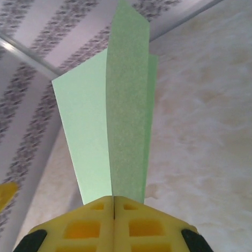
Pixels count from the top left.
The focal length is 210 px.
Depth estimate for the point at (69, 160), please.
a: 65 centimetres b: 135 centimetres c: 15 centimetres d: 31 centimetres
a
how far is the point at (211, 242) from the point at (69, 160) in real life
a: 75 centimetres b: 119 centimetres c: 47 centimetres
c
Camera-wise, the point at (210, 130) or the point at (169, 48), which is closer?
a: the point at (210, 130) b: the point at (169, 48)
a
